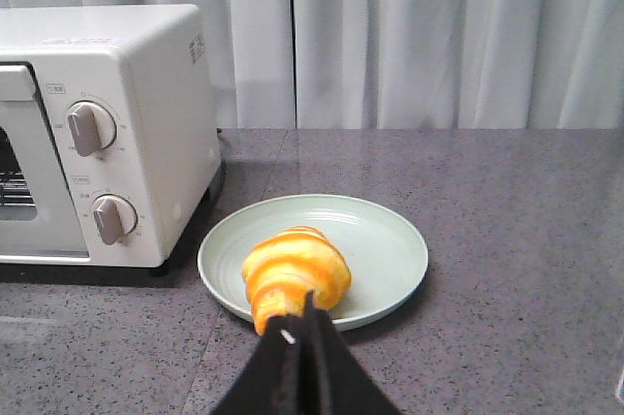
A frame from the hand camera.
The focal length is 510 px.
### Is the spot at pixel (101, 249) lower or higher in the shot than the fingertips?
higher

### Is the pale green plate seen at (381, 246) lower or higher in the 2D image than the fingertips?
higher

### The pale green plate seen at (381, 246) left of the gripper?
no

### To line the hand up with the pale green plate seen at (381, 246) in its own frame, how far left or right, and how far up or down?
right by 3.1 in / down by 4.8 in

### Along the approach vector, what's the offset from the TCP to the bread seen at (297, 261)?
9.0 in

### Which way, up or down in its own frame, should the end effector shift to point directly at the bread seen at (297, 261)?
down

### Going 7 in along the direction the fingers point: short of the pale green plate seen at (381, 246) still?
yes

